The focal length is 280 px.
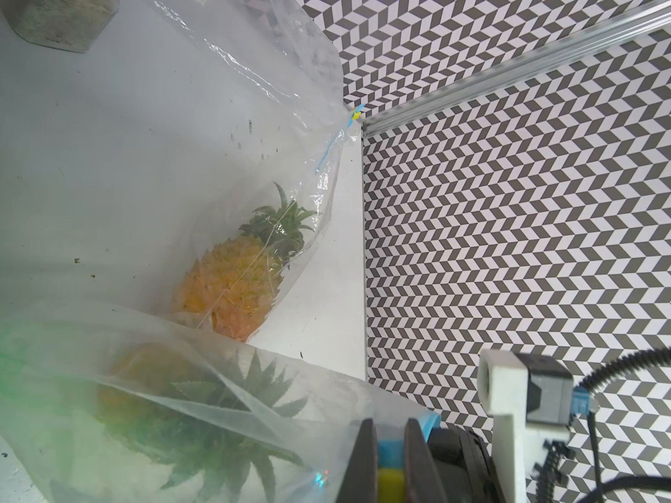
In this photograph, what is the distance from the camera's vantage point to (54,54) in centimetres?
31.2

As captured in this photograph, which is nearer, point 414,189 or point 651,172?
point 651,172

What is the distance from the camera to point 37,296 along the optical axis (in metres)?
0.284

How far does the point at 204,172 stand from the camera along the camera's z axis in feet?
1.353

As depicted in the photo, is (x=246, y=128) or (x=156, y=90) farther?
(x=246, y=128)

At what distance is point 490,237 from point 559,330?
21.7 centimetres

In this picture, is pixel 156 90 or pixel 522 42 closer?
pixel 156 90

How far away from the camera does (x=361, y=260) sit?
719 mm

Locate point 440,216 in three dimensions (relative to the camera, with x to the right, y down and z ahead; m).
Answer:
(0.259, -0.078, 0.656)

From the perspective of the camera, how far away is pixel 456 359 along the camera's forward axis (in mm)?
612

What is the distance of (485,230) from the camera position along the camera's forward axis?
59.1cm

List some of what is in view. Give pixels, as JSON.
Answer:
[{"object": "pineapple", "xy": [193, 414]}]

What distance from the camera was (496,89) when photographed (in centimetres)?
59.3

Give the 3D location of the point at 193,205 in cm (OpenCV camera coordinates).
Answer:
(-18.0, -5.4, 39.6)

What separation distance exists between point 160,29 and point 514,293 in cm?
69.6

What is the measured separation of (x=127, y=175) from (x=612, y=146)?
2.484 ft

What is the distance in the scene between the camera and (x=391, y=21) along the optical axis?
50.2cm

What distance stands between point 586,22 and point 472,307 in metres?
0.543
